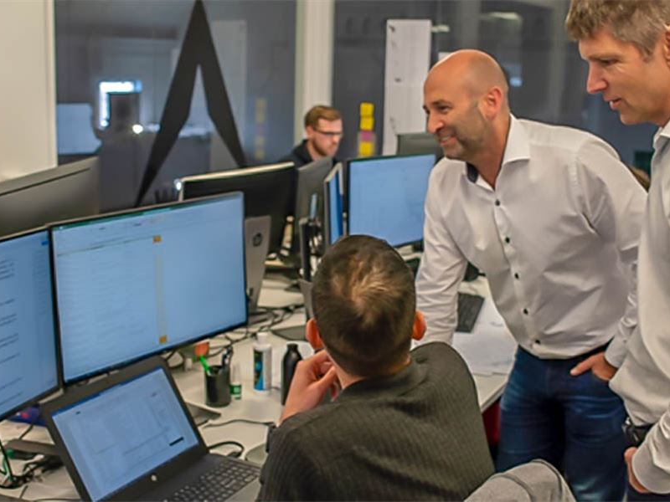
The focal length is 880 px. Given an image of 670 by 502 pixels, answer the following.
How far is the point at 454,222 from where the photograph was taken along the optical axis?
2347 millimetres

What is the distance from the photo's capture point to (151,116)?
457cm

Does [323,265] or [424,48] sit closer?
[323,265]

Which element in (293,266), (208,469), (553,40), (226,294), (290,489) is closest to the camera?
(290,489)

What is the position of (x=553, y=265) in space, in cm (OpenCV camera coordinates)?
(55, 4, 220)

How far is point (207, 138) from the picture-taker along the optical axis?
16.2 feet

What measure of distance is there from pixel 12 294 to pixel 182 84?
10.9 feet

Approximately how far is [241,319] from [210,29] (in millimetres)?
3047

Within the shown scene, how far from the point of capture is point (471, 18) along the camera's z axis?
16.6 feet

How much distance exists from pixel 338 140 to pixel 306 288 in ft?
8.43

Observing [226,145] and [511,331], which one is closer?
[511,331]

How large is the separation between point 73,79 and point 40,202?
2137mm

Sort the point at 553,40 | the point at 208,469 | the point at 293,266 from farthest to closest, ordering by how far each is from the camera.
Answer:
the point at 553,40 > the point at 293,266 > the point at 208,469

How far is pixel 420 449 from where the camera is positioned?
4.26 ft

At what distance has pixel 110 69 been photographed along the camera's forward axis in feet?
14.1

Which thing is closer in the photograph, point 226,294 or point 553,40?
point 226,294

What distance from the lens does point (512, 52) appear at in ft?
16.2

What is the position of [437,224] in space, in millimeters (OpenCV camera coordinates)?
(277, -71, 2369)

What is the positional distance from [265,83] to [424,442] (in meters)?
4.17

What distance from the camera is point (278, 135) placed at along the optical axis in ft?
17.7

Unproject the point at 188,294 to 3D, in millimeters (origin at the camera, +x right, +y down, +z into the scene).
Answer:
(-338, 101, 2020)

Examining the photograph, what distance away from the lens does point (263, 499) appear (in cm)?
132

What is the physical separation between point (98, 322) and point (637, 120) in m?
1.13
